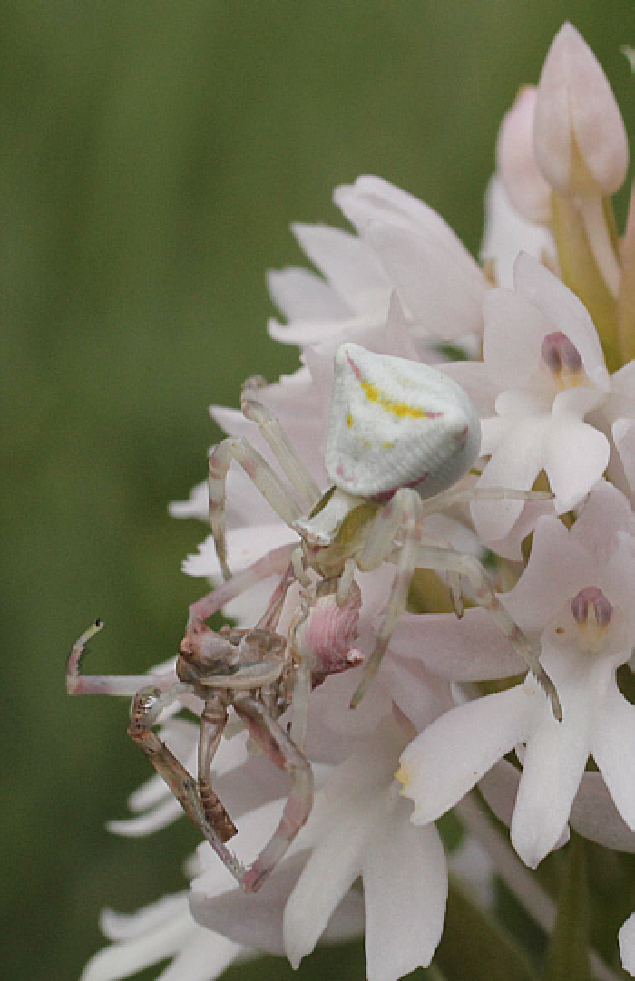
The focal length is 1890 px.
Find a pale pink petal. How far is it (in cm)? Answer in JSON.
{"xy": [550, 777], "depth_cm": 5.5}
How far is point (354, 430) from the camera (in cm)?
5.9
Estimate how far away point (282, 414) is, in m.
0.067
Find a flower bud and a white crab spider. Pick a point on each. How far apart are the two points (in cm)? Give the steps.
Flower bud: at (577, 122), depth ≈ 6.7 cm
White crab spider: at (376, 488), depth ≈ 6.0 cm
Offset in the image plane ≈ 1.5 cm
Depth offset = 6.7 - 6.0 = 0.7 cm
Straight-line distance = sqrt(offset in the image plane^2 + depth offset^2) = sqrt(1.5^2 + 0.7^2) = 1.7 cm
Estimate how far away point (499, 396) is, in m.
0.062
